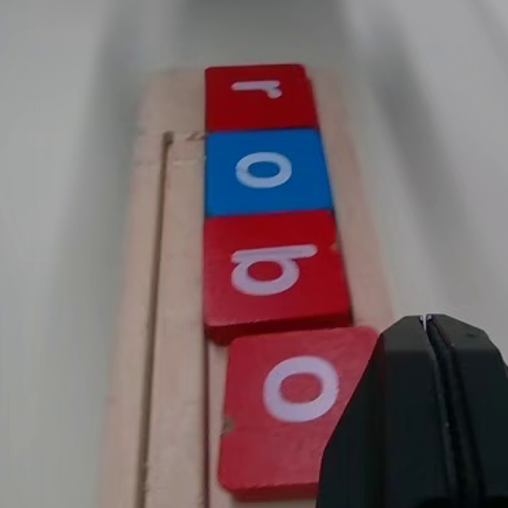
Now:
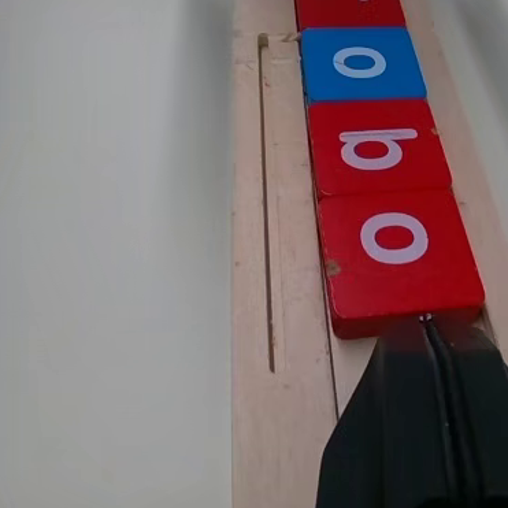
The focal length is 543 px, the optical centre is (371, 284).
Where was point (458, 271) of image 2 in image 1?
hidden
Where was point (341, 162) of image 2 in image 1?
[232, 286]
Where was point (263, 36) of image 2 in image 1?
[169, 133]
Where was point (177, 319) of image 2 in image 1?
[43, 461]
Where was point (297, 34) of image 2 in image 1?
[204, 133]
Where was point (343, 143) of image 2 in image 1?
[236, 263]
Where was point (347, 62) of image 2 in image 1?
[250, 169]
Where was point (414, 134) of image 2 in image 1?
[313, 251]
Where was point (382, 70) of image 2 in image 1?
[287, 178]
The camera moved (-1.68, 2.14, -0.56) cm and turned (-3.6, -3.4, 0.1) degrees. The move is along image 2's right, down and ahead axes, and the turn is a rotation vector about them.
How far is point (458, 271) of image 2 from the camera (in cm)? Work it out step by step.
In image 1: hidden, so can't triangulate
Estimated depth ≈ 11.4 cm
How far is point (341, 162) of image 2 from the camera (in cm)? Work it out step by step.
In image 1: (232, 286)
Lens distortion: small
With the camera's turn undone = (232, 286) rotated by (3.6, 3.4, -0.1) degrees = (266, 252)
Disparity in y = 252 − 162 = 90 px
Pixels from centre = 252 − 284 = -32 px
Depth = (focal length × move down − pixels from centre × move ahead) / disparity = (543 × 2.14 − (-32) × (-0.56)) / 90 = (1162.02 − 17.92) / 90 = 1144.1 / 90 = 12.7 cm
